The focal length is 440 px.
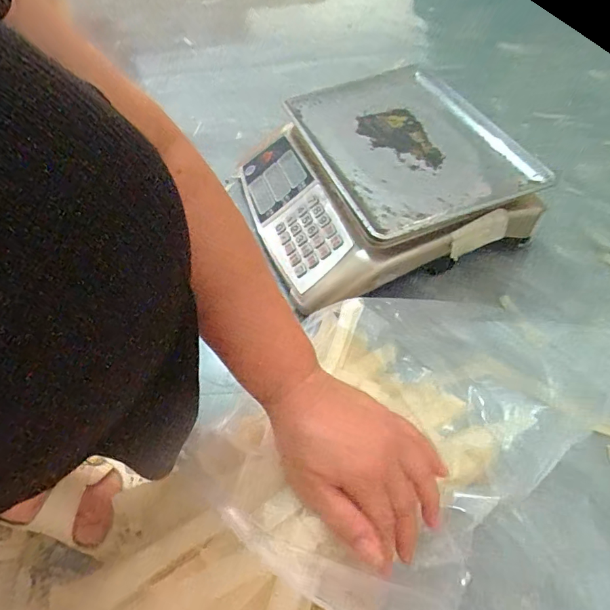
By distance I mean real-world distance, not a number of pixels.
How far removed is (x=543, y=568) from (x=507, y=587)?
0.041 metres

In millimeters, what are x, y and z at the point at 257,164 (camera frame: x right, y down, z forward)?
(-75, -223, 702)

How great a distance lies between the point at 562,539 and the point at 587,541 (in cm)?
2.4

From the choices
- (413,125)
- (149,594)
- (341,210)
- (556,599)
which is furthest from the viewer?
(413,125)

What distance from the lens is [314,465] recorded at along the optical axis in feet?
0.970

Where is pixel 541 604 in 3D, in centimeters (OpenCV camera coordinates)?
(20.5, 26.0, 38.4)

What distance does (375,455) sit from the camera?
308 mm

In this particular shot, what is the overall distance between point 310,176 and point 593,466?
18.98 inches

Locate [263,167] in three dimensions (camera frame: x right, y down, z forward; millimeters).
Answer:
(-66, -218, 698)

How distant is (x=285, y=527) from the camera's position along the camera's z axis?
297 mm

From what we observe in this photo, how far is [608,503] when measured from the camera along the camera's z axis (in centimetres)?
42.8

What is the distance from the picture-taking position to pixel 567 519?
421 mm

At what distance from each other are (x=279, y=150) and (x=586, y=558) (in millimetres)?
627

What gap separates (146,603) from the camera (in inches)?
10.42

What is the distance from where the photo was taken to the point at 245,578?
277 millimetres

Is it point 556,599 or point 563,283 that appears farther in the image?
point 563,283

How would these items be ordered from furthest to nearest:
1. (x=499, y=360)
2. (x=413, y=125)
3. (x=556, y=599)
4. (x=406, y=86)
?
(x=406, y=86)
(x=413, y=125)
(x=499, y=360)
(x=556, y=599)

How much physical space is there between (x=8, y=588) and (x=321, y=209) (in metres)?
0.520

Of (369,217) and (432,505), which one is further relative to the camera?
(369,217)

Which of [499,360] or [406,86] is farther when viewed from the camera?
[406,86]

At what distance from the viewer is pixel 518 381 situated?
489mm

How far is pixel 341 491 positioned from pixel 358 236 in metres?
0.338

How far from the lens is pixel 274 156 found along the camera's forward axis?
0.688 meters
